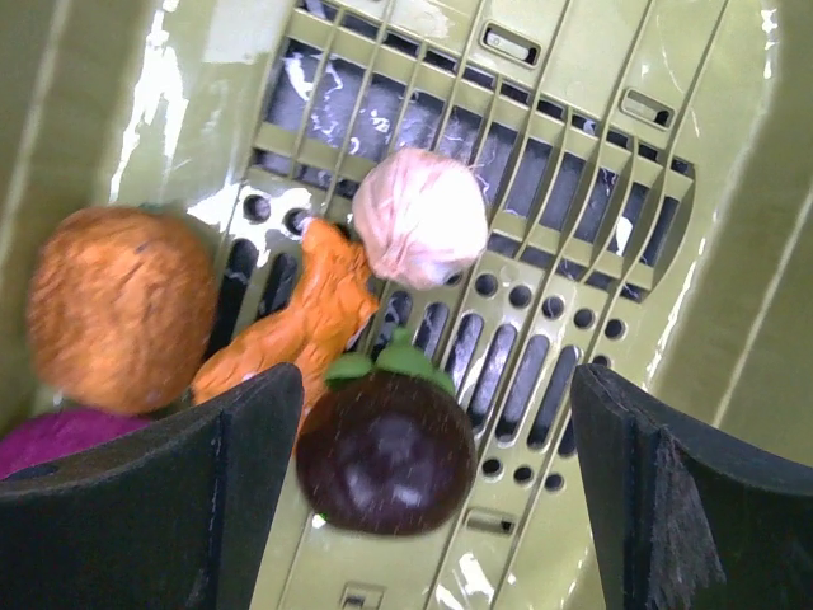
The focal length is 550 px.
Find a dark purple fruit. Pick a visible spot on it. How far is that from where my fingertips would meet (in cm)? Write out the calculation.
Where the fingertips would meet: at (434, 374), depth ~ 14.9 cm
Dark purple fruit: at (388, 459), depth ~ 17.9 cm
Forward = object depth - fingertip depth = 17.9 - 14.9 = 3.0 cm
Right of the fingertips ~ -1.7 cm
Down from the fingertips ~ 3.1 cm
Distance = sqrt(forward**2 + right**2 + down**2) = sqrt(3.0**2 + (-1.7)**2 + 3.1**2) = 4.6 cm
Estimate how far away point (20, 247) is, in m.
0.17
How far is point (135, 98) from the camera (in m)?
0.20
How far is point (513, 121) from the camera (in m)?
0.23
